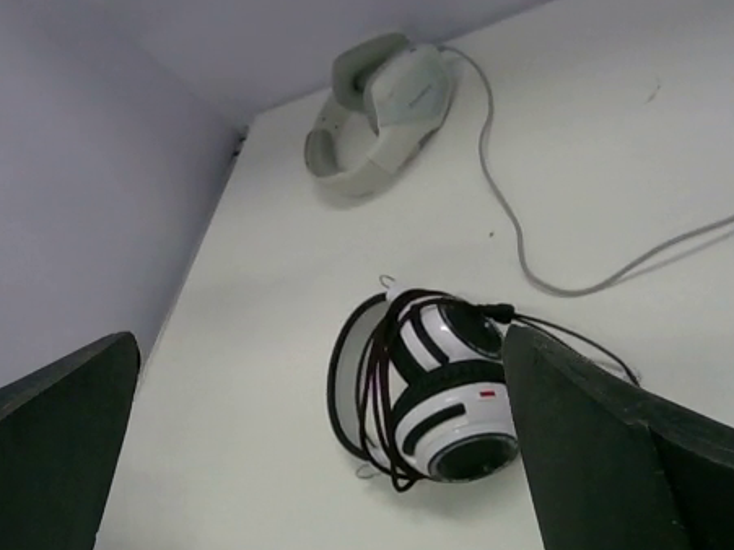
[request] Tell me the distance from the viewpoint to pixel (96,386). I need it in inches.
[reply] 4.9 in
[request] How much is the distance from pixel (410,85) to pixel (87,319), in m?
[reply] 0.551 m
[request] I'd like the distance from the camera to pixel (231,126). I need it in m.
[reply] 1.118 m
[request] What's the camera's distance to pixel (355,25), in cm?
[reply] 85.2 cm
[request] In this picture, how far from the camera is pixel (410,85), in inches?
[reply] 27.5 in
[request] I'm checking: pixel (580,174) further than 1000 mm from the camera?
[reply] no
